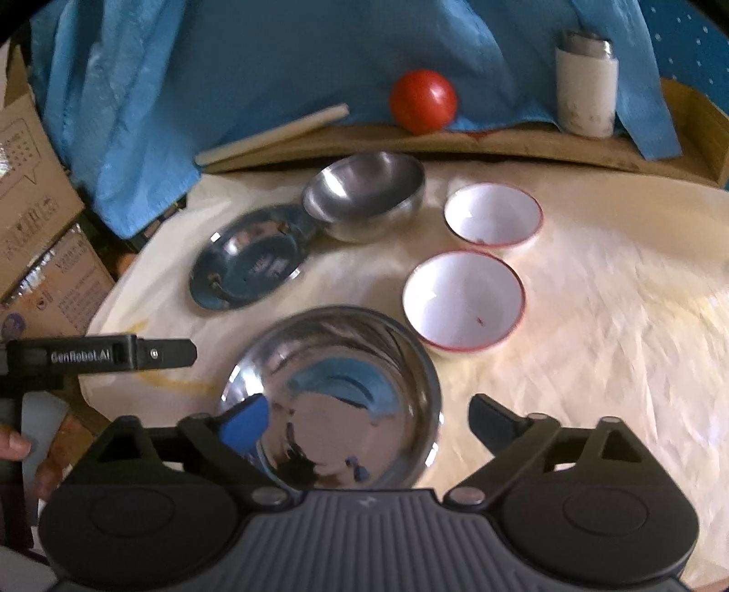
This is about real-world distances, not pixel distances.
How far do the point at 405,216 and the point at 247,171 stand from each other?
0.979 ft

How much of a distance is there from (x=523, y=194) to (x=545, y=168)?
6.7 centimetres

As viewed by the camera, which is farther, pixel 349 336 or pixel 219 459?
pixel 349 336

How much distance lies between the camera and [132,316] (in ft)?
1.208

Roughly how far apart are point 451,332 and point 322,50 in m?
0.359

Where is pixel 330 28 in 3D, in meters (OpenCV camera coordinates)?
(-0.045, -0.335, 0.285)

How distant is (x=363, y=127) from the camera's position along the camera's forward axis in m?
0.371

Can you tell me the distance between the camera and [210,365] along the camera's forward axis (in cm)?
30.4

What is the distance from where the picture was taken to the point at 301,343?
26.7 centimetres

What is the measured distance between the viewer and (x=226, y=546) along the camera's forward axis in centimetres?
4.1

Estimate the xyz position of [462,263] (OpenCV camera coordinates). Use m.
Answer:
(0.075, -0.042, 0.261)

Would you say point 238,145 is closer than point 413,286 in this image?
No

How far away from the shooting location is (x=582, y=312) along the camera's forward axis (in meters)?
0.238

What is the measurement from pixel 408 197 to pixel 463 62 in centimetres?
18.1

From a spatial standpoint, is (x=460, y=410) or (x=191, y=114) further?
(x=191, y=114)

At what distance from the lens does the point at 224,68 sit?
0.335 m

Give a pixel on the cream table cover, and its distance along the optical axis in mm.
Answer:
(592, 364), 213 mm

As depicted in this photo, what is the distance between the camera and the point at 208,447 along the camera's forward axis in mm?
72
